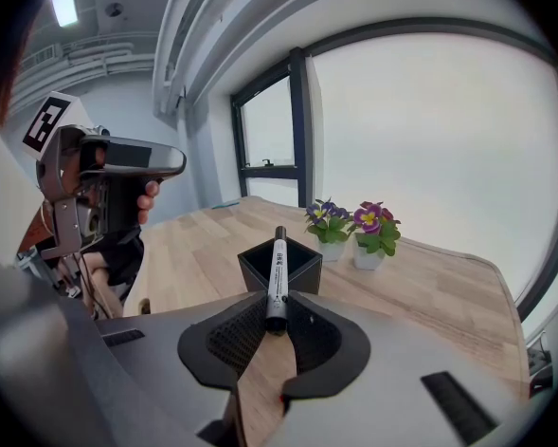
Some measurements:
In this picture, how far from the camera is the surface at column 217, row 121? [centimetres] Approximately 121.9 centimetres
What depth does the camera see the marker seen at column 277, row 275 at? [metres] Approximately 0.119 metres
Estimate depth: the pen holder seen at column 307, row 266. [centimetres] Approximately 16.9 centimetres
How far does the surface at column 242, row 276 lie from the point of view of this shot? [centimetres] Approximately 31.3 centimetres
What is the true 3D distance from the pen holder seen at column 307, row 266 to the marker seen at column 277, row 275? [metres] Approximately 0.063 metres
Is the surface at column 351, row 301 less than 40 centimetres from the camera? Yes
